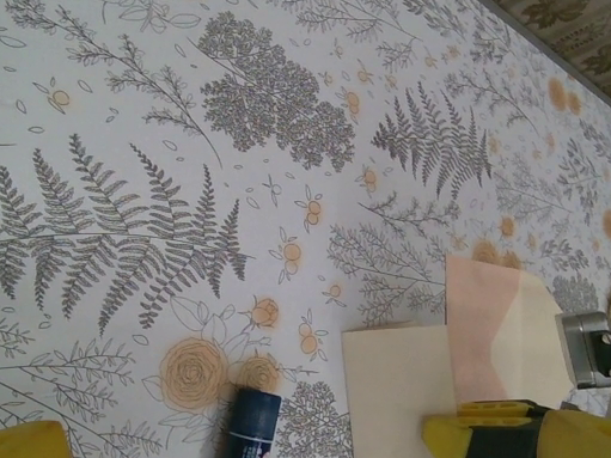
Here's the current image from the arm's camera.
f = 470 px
Within the frame, could more equal-width items be lined up side by side to the left of the envelope than to its right?
1: no
2: yes
2
After a pan to centre the envelope that stops halfway, on which side of centre does the envelope remain, right or left?
1: right
2: left
1
